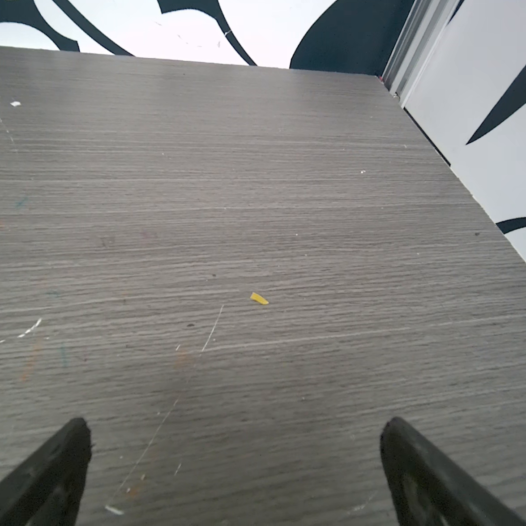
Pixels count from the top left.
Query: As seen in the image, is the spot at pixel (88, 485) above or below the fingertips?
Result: below
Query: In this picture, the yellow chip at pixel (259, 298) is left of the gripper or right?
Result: right
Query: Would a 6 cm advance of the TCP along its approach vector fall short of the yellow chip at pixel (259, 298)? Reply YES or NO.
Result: YES
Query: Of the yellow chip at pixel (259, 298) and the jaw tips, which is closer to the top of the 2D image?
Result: the yellow chip at pixel (259, 298)
